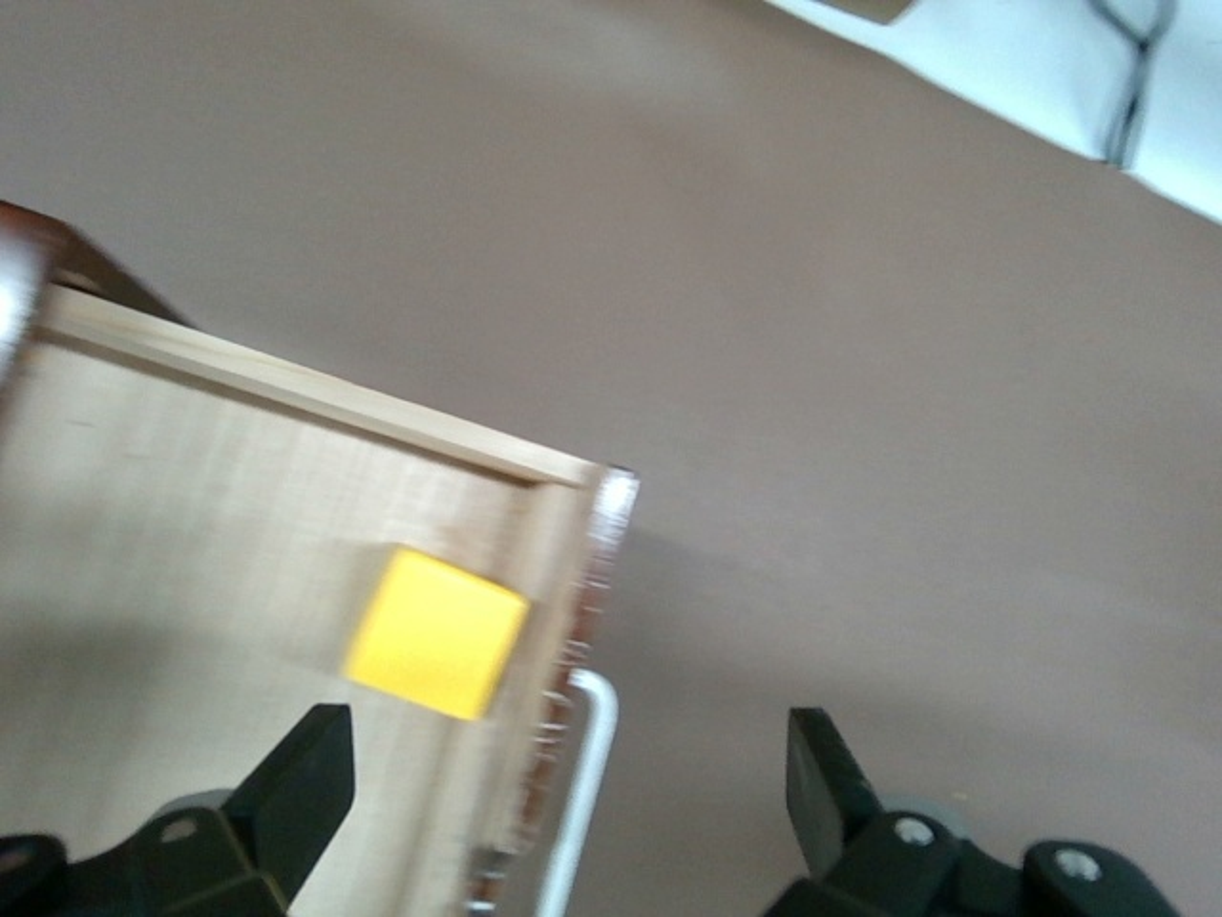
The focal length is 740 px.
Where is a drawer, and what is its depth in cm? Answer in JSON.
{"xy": [174, 537], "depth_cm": 28.3}
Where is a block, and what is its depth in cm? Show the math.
Pixel: (436, 633)
Edge pixels: (367, 608), (505, 664)
Span in the image = sqrt((505 - 367)^2 + (664 - 608)^2) = 149 px
Actual span: about 5.3 cm
Depth = focal length * actual span / span in the image = 740 * 5.3 / 149 = 26.3 cm
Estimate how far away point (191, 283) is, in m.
0.396
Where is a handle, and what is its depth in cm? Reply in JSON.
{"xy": [583, 784], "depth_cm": 43.5}
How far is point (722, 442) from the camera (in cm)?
47.5
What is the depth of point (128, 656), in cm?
27.7
